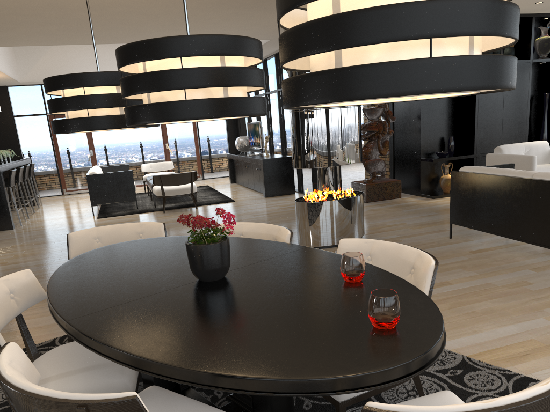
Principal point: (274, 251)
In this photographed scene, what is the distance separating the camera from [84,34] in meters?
6.41

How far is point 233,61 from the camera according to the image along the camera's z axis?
5.48ft

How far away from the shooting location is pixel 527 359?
2.66 m

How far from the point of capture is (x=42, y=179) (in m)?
12.1

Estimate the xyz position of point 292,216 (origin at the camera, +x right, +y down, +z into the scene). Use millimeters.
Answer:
(273, -530, 7182)

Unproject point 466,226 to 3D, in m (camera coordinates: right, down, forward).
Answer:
(2.01, -0.27, 4.97)

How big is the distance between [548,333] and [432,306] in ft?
6.06

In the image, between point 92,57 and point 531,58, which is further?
point 92,57

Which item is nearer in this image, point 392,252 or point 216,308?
point 216,308

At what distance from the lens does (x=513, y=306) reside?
337 centimetres

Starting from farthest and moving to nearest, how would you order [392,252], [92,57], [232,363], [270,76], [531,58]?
[92,57] > [270,76] > [531,58] > [392,252] > [232,363]

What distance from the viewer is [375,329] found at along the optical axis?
4.65ft

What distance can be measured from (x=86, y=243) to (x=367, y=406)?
2581 millimetres

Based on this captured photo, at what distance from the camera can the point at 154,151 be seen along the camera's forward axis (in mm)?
14522

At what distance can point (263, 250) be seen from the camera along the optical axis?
2401mm

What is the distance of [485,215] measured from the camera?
184 inches

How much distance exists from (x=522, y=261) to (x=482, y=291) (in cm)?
92

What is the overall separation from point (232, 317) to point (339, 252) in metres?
0.93

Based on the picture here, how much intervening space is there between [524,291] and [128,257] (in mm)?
2926

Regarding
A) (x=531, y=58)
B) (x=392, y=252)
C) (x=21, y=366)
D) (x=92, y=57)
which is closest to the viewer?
(x=21, y=366)

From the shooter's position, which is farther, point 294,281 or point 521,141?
point 521,141

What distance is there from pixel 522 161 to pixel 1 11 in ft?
20.6

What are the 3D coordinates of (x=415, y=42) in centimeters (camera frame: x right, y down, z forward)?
(28, -41, 94)
